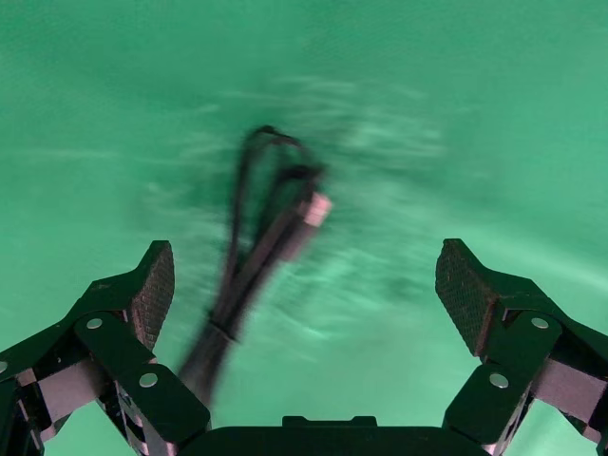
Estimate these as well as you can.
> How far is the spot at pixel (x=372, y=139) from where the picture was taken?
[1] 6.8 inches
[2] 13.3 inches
1
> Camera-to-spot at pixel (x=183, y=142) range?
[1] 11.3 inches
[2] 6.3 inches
2
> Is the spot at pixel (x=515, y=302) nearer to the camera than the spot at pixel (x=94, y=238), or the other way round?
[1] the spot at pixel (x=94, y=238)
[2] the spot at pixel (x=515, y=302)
2
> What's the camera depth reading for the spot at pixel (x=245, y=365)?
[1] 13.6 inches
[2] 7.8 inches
2
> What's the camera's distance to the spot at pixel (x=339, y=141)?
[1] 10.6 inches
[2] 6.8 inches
2
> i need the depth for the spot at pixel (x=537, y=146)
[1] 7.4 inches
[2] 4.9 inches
1
